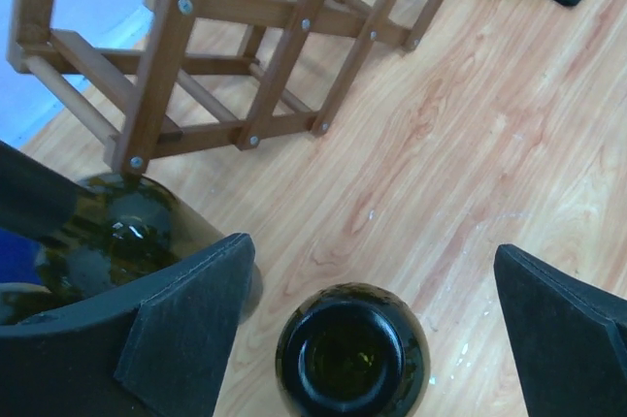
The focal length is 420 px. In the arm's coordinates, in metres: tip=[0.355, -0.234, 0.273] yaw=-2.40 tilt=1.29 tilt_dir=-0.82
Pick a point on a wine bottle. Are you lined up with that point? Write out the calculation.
Wine bottle: at (5, 303)
Where the gripper would land if it went straight down: (380, 329)
Offset right in the picture ≈ -0.171 m
Offset up in the picture ≈ -0.015 m (measured parallel to the ground, though from here the point appears above the landing spot)
Picture right, in the arm's axes = (cos(yaw), sin(yaw)) = (cos(-2.40), sin(-2.40)) = (-0.737, -0.675)
Picture up, in the arm's axes = (-sin(yaw), cos(yaw)) = (0.675, -0.737)
Move = offset right * picture right + offset up * picture up = -0.171 * (-0.737, -0.675) + (-0.015) * (0.675, -0.737) = (0.116, 0.126) m
Goal = tip + move = (0.355, -0.234) + (0.116, 0.126) = (0.471, -0.108) m
Distance to move = sqrt(0.116^2 + 0.126^2) = 0.171 m
Lined up (within 0.02 m)? 0.171 >= 0.02, so no
